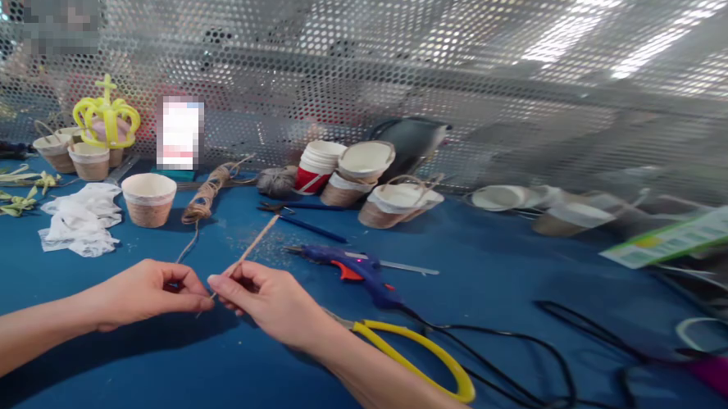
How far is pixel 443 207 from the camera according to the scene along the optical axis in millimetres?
728

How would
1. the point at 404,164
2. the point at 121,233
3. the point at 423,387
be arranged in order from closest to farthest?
the point at 423,387, the point at 121,233, the point at 404,164

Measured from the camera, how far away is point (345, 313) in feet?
1.055

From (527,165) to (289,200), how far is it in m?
0.527

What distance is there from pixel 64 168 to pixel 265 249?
41.7cm

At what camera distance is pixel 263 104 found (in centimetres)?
49.6

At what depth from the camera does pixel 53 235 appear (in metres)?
0.191

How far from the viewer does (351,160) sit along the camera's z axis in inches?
20.39

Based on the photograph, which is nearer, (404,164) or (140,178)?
(140,178)

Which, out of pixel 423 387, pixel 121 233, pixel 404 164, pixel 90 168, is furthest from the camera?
pixel 404 164

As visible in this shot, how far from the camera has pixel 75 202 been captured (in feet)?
0.735

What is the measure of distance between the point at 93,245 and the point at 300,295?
25.5 centimetres

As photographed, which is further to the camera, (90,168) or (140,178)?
(90,168)

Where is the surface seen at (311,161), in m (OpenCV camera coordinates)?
(-0.077, -0.106, 0.524)

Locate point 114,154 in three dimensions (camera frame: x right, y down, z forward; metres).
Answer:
(-0.421, -0.152, 0.377)

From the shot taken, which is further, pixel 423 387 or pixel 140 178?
pixel 140 178

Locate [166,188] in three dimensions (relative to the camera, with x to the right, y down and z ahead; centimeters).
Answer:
(-22.0, -3.8, 28.2)

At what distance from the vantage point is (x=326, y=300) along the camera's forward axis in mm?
331

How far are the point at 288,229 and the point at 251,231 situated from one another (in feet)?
0.213

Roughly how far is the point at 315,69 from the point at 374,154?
0.202 metres

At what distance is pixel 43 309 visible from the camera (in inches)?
3.53

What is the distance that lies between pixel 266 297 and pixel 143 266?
107mm

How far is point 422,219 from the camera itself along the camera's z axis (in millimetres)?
639
